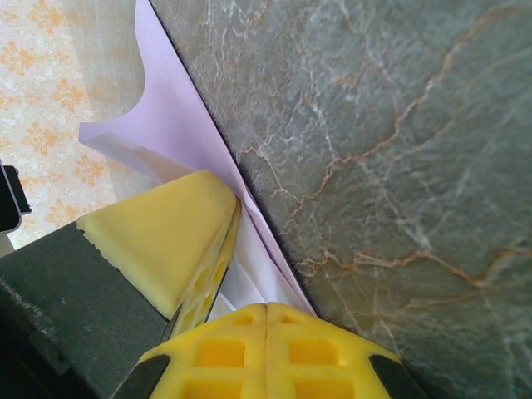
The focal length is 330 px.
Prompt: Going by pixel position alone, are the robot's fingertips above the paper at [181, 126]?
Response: No.

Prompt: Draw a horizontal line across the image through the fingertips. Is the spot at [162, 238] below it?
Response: No.

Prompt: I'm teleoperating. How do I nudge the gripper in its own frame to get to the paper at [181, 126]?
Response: Left: 3.7 cm, then up: 4.0 cm, then forward: 6.6 cm.

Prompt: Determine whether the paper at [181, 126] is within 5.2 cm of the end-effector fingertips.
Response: No.

